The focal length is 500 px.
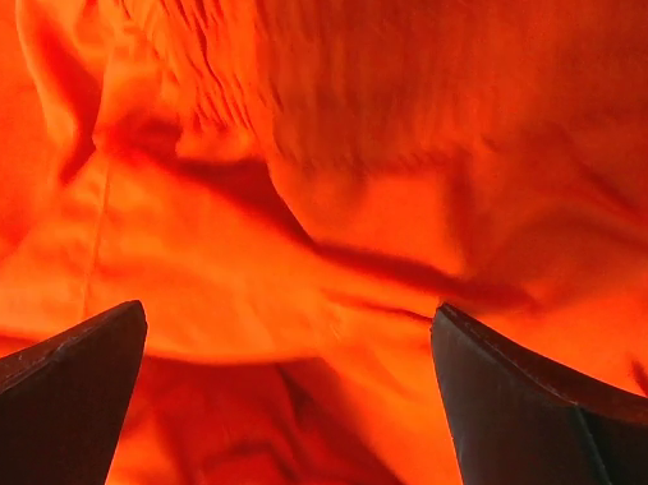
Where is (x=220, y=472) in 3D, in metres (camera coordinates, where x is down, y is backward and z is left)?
(0.089, -0.190, 0.040)

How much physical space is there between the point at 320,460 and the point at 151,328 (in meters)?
0.094

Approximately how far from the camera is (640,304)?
14.4 centimetres

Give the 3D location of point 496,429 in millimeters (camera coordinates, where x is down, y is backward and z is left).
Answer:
(37, -99, -34)

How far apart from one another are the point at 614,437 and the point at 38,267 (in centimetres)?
17.5

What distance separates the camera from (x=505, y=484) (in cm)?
9.4

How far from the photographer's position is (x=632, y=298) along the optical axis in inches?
5.66

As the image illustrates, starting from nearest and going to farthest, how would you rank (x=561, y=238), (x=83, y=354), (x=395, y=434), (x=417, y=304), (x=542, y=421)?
(x=542, y=421) < (x=83, y=354) < (x=561, y=238) < (x=417, y=304) < (x=395, y=434)

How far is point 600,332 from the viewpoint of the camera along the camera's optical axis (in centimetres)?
15.3

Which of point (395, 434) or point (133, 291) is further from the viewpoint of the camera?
point (395, 434)

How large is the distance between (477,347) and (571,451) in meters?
0.040

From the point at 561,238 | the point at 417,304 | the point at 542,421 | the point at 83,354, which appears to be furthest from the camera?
the point at 417,304

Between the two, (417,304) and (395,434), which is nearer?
(417,304)

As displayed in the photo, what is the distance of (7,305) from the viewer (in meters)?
0.173

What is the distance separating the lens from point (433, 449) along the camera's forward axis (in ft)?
0.659

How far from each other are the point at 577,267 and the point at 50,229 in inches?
6.72

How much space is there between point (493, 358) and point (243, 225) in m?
0.089

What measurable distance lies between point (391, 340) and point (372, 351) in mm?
10

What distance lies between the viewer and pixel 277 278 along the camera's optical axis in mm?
165

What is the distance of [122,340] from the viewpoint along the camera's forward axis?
12.9 cm

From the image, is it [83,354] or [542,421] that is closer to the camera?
[542,421]

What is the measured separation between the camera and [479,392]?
0.108m

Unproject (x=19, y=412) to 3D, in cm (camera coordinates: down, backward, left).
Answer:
(2.9, -8.3, 5.2)
